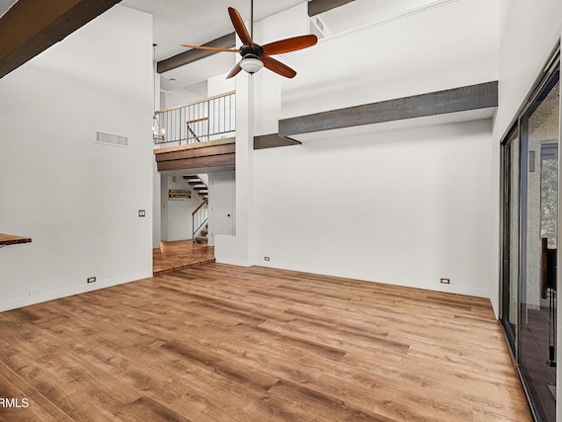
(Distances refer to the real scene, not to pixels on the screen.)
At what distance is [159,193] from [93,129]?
178 inches

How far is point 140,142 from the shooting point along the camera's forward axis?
5375mm

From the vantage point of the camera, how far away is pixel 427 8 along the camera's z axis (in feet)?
14.4

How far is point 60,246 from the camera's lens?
4.32 metres

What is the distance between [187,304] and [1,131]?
318cm

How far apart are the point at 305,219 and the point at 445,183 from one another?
8.03 ft

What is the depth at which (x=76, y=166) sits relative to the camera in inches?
177

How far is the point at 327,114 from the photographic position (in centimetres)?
491

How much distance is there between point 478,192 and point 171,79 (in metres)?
9.21

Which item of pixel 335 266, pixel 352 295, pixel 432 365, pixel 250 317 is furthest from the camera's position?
pixel 335 266

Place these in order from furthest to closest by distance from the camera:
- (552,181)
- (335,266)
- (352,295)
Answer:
(335,266) > (352,295) > (552,181)

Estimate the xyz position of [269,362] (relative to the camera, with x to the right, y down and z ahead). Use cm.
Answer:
(-10, 128, 258)

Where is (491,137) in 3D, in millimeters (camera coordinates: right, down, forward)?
(2930, -1020, 4308)

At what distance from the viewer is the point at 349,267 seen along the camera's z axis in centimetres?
547

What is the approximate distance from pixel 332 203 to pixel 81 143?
4206mm

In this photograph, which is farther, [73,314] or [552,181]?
[73,314]

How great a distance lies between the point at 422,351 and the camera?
2.81m

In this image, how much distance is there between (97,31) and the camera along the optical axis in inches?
188

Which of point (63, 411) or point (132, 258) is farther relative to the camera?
point (132, 258)

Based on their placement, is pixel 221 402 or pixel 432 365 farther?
pixel 432 365

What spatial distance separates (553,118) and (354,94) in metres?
3.53

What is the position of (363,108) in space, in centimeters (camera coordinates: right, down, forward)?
(124, -154, 460)

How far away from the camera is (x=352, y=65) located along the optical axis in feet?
16.3
